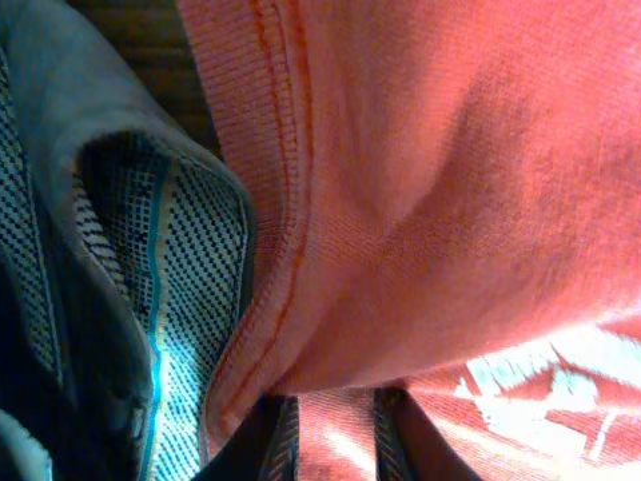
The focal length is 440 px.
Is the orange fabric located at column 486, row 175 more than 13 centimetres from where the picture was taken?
nope

